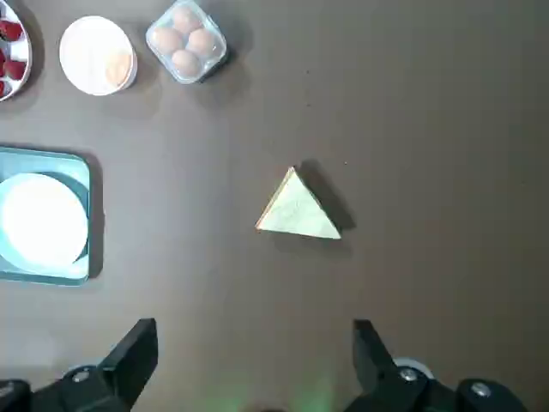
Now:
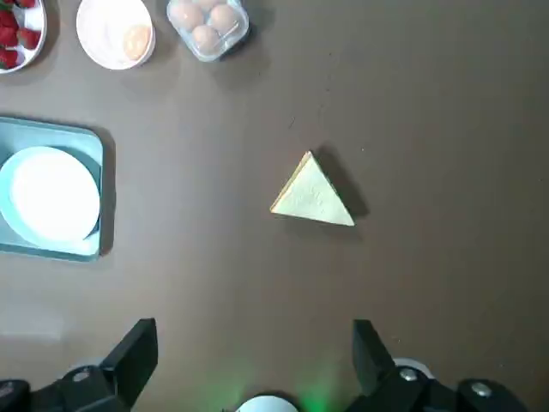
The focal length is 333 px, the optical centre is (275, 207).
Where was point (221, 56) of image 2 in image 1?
[201, 78]
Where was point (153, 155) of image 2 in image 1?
[139, 177]
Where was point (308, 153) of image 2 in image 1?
[291, 168]
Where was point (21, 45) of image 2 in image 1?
[7, 76]
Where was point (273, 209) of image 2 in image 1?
[258, 226]
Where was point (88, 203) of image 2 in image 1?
[76, 228]
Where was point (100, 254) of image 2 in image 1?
[90, 277]
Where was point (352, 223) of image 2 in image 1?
[338, 236]
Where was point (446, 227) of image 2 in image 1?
[433, 236]
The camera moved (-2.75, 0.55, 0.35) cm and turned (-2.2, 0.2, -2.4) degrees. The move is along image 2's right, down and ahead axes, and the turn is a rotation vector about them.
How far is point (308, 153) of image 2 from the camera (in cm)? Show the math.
Match in image 1: (291, 168)
Lens distortion: small
With the camera's turn undone = (291, 168) rotated by (2.2, -0.2, 2.4) degrees = (292, 156)
Disparity in x = 292 - 308 = -16 px
Pixels from centre = 292 - 275 = 17 px
Depth = (focal length * move right - pixels from centre * move ahead) / disparity = (333 * (-2.75) - 17 * 0.35) / (-16) = (-915.75 - 5.95) / (-16) = -921.7 / (-16) = 57.6 cm
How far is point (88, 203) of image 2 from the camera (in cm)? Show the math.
Match in image 1: (76, 228)
Lens distortion: small
With the camera's turn undone = (76, 228) rotated by (2.2, -0.2, 2.4) degrees = (74, 207)
Disparity in x = 74 - 88 = -14 px
Pixels from centre = 74 - 275 = -201 px
Depth = (focal length * move right - pixels from centre * move ahead) / disparity = (333 * (-2.75) - (-201) * 0.35) / (-14) = (-915.75 - (-70.35)) / (-14) = -845.4 / (-14) = 60.4 cm
